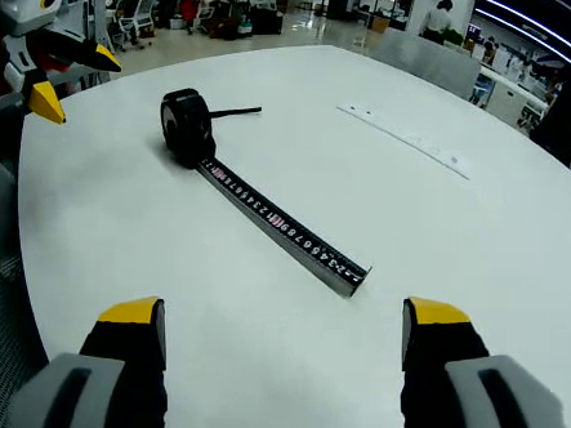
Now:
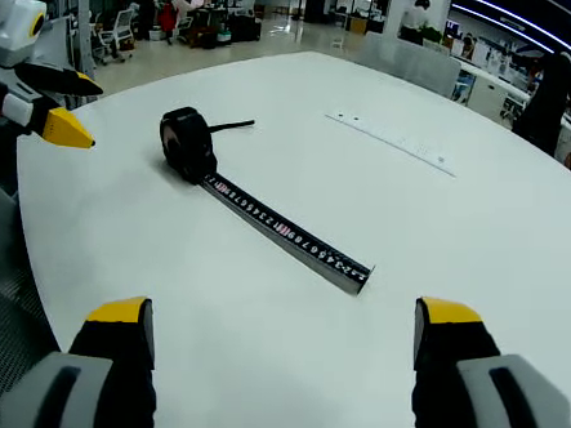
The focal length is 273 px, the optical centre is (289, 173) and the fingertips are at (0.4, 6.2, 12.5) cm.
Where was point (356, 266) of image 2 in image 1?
[351, 266]
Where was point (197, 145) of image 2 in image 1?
[195, 127]
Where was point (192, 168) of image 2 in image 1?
[189, 151]
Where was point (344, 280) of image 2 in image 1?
[337, 280]
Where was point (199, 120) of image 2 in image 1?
[199, 102]
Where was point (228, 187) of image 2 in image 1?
[224, 173]
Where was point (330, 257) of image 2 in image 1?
[324, 253]
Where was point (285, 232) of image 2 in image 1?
[278, 224]
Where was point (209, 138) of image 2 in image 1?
[208, 121]
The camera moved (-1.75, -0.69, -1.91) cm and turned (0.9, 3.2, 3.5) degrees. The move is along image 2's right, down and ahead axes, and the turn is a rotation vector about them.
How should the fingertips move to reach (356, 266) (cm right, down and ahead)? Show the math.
Match in image 1: (351, 266)
Lens distortion: small
With the camera's turn undone = (351, 266) rotated by (-0.9, -3.2, -3.5) degrees = (341, 266)
Shift in x = 341 - 356 = -15 px
Pixels from centre = 341 - 289 = 52 px
Depth = (focal length * move right - pixels from centre * move ahead) / shift = (273 * (-1.75) - 52 * (-1.91)) / (-15) = (-477.75 - (-99.32)) / (-15) = -378.43 / (-15) = 25.2 cm
Right of the camera ≈ 6.6 cm
Down from the camera ≈ 9.2 cm
Offset = (right, down, depth) - fingertips = (6.6, 9.2, 25.2) - (0.4, 6.2, 12.5) = (6.2, 3.0, 12.7) cm
If I closed now, would that point be between the fingertips? no
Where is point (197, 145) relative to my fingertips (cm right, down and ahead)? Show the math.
Match in image 1: (195, 127)
Lens distortion: small
With the camera's turn undone = (195, 127) rotated by (-0.9, -3.2, -3.5) degrees = (175, 137)
Shift in x = 175 - 197 = -22 px
Pixels from centre = 175 - 289 = -114 px
Depth = (focal length * move right - pixels from centre * move ahead) / shift = (273 * (-1.75) - (-114) * (-1.91)) / (-22) = (-477.75 - 217.74) / (-22) = -695.49 / (-22) = 31.6 cm
Right of the camera ≈ -11.1 cm
Down from the camera ≈ -3.4 cm
Offset = (right, down, depth) - fingertips = (-11.1, -3.4, 31.6) - (0.4, 6.2, 12.5) = (-11.5, -9.6, 19.1) cm
If I closed now, would that point be between the fingertips? no
